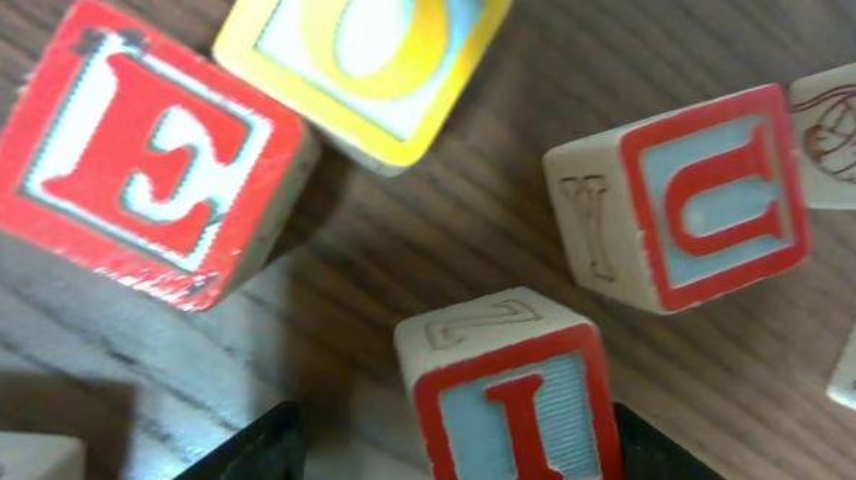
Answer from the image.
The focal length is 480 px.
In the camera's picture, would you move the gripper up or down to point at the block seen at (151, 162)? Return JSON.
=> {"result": "up"}
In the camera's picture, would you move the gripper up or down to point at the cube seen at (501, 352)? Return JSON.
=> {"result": "up"}
